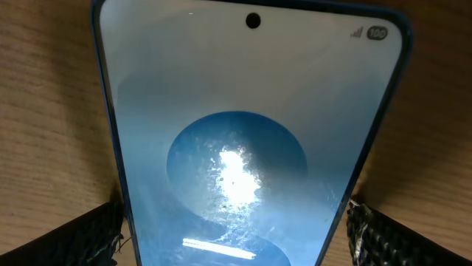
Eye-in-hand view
What's the left-right and up-down distance between where the gripper is pointing and the phone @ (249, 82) in centimetres? Answer: right 0.4 cm; up 5.6 cm
Range to the phone in centimetres? Answer: approx. 6.6 cm
